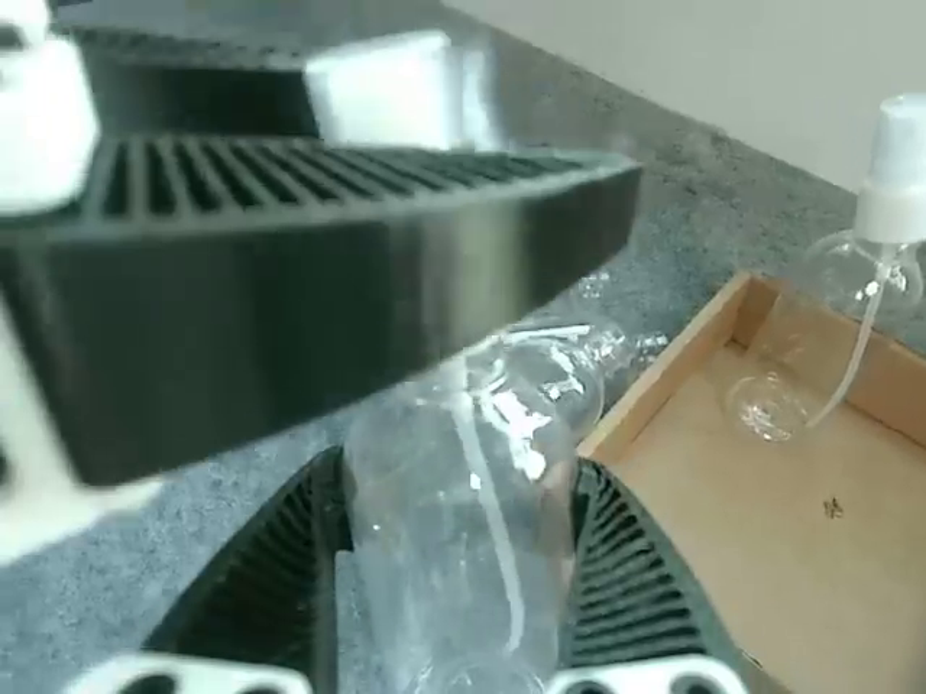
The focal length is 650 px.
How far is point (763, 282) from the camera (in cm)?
29.1
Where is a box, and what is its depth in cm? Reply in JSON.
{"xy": [799, 534], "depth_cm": 25.4}
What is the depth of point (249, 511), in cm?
24.9
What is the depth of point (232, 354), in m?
0.05
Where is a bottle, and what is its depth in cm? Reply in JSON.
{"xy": [460, 466], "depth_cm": 10.2}
